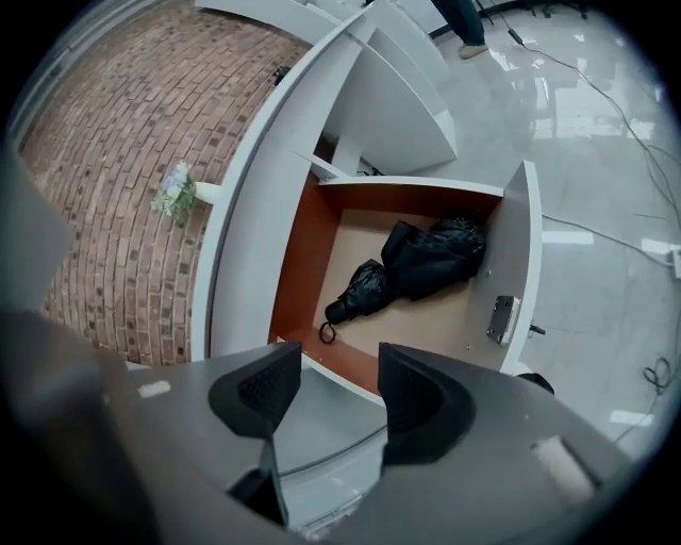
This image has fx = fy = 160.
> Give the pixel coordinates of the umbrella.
<420, 261>
